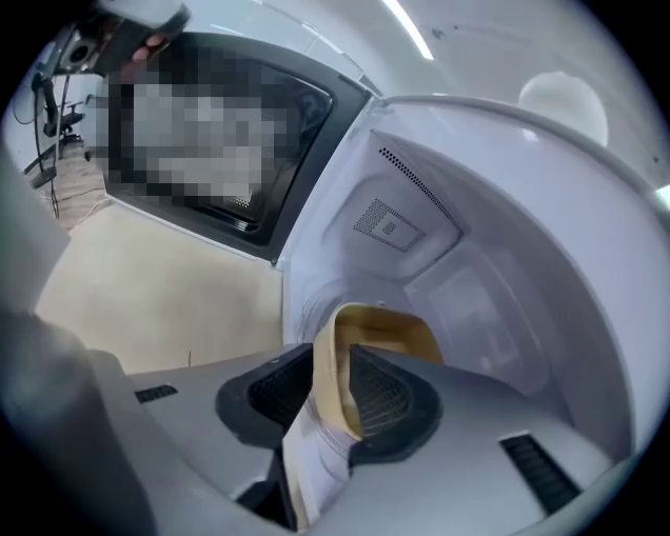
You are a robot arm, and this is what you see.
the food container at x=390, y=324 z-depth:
8.2 inches
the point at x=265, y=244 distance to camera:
8.5 inches
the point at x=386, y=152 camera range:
5.1 inches
